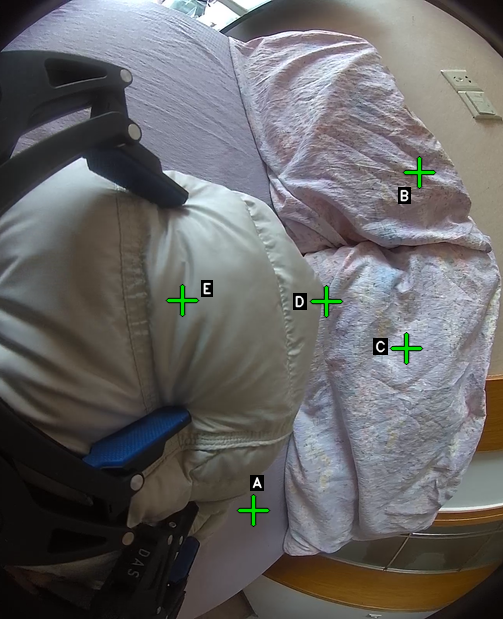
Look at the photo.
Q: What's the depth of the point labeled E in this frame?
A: Depth: 9.5 centimeters.
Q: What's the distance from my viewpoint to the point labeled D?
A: 27.8 centimeters, roughly.
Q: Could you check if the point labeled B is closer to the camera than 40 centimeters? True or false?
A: True
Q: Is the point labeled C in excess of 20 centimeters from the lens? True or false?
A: True
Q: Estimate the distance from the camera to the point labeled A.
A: It's roughly 24.5 centimeters from the lens.
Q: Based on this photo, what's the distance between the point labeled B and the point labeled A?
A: Approximately 52.5 centimeters.
